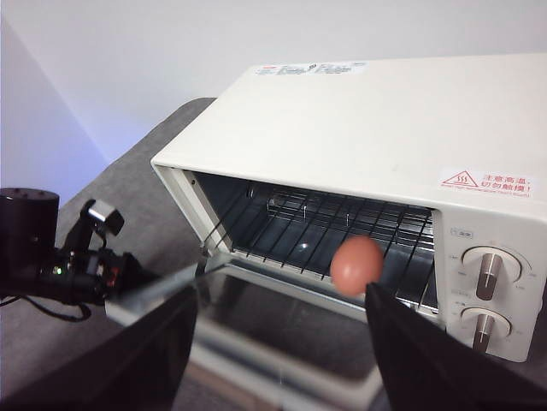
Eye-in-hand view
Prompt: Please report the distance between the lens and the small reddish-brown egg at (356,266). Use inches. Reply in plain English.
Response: From the lens, the small reddish-brown egg at (356,266) is about 13.9 in away.

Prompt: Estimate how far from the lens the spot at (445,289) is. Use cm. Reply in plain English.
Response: Looking through the camera, the spot at (445,289) is about 30.9 cm away.

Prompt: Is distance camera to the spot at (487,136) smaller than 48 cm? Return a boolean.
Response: true

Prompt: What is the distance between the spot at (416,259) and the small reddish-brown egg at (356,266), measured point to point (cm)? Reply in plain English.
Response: The direct distance between the spot at (416,259) and the small reddish-brown egg at (356,266) works out to 12.7 cm.

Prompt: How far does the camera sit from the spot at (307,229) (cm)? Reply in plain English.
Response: The spot at (307,229) sits 53.0 cm from the camera.

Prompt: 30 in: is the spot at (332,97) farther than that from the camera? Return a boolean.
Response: false

